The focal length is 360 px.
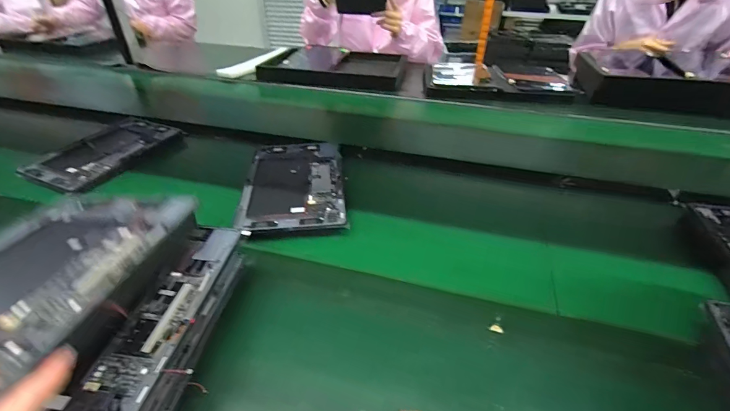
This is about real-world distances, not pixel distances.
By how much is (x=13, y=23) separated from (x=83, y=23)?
1.145 ft

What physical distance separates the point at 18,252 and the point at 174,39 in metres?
1.694

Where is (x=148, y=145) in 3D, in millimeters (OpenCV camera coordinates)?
(-460, -127, 775)

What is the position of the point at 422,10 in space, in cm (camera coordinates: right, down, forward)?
(19.9, -67.9, 126.6)

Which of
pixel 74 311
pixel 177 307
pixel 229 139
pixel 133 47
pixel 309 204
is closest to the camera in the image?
pixel 74 311

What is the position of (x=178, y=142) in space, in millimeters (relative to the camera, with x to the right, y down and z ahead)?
(-416, -140, 812)

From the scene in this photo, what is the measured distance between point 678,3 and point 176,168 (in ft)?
4.705

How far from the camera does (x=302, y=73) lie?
1.094m

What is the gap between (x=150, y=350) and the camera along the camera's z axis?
320 mm

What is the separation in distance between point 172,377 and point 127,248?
0.407ft

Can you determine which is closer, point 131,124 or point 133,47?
point 131,124

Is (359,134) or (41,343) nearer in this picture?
(41,343)

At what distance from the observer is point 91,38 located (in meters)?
1.973

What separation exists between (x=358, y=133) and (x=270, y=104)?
0.307 meters

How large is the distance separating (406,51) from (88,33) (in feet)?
5.929

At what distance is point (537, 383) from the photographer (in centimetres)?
38.1

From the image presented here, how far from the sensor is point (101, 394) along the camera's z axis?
11.53 inches

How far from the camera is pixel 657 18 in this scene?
107.0 cm

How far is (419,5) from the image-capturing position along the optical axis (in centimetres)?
125.9

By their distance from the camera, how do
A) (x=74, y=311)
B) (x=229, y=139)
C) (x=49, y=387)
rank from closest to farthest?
(x=49, y=387) → (x=74, y=311) → (x=229, y=139)

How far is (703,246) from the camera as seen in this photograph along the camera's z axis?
0.517 m

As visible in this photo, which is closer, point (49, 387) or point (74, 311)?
point (49, 387)

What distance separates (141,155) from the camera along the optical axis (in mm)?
769
